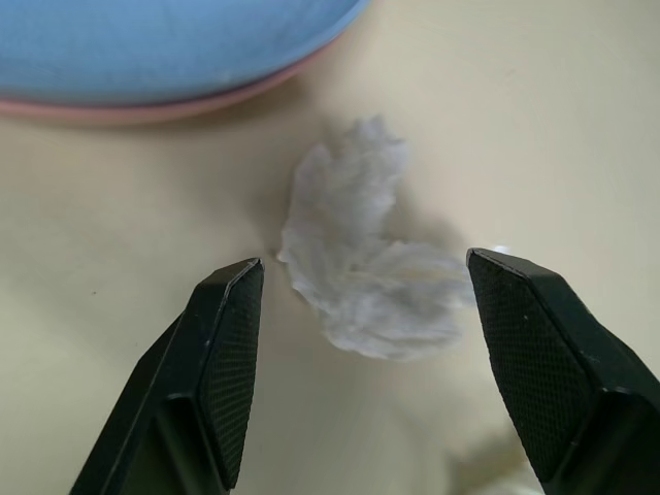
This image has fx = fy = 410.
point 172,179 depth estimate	0.109 meters
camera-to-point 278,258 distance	0.114 meters
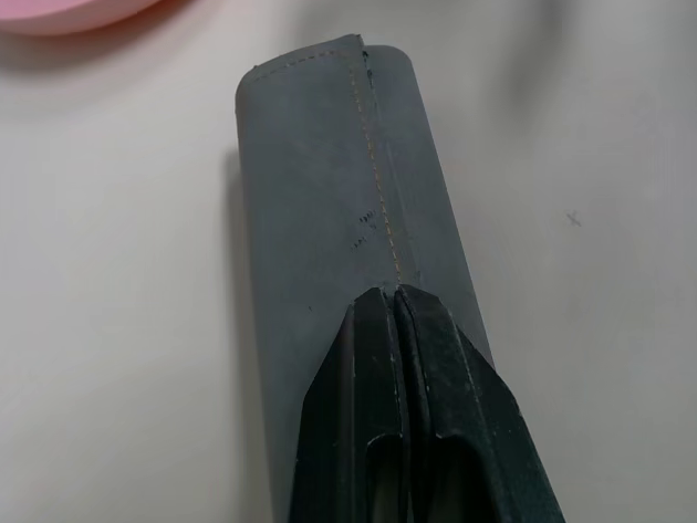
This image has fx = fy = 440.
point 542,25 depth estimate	0.168 meters
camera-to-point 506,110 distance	0.160 meters
